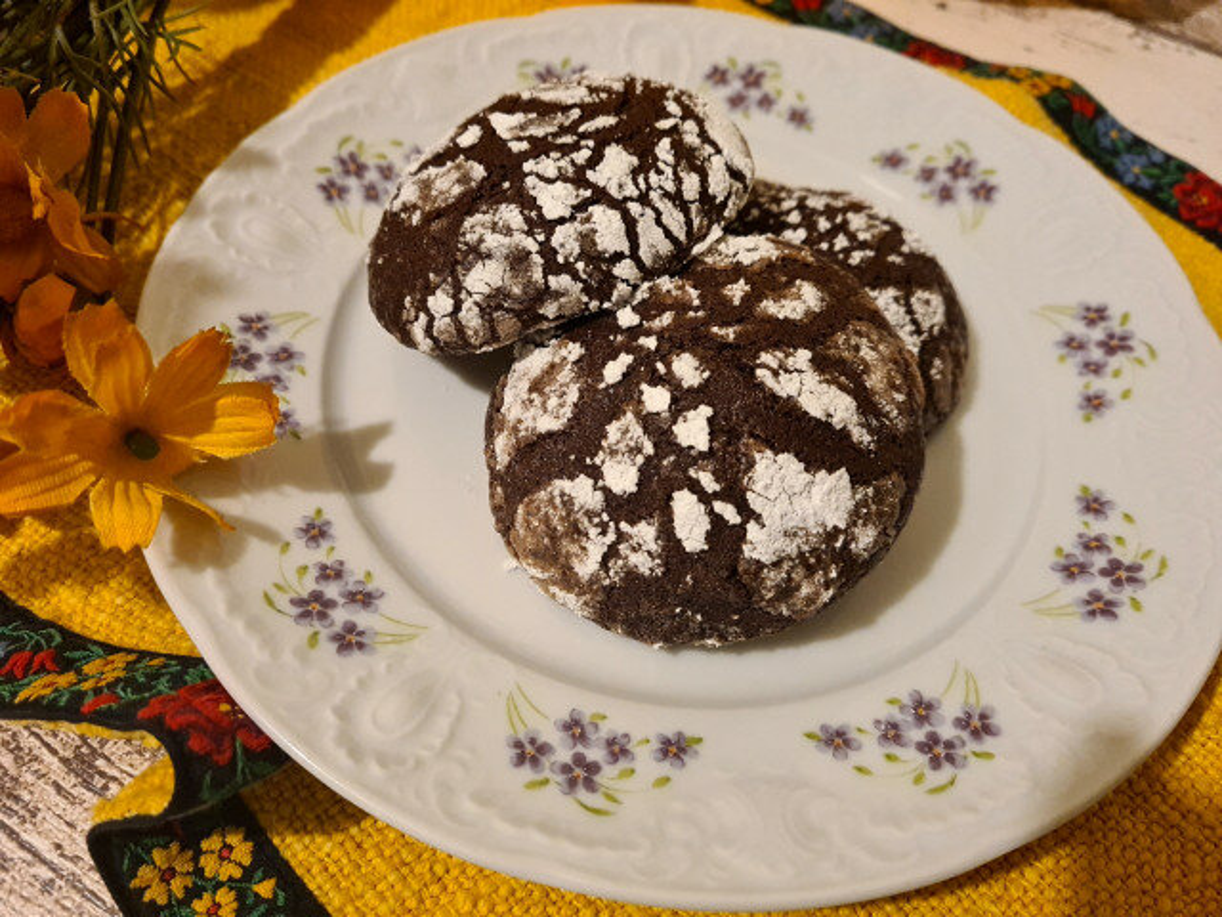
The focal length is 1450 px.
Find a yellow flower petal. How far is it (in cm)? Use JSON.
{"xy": [224, 421], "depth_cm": 24.0}
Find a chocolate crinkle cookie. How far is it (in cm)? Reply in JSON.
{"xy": [711, 447], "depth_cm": 22.7}
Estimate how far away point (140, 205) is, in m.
0.301
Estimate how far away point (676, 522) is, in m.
0.226
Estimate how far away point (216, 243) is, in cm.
28.1
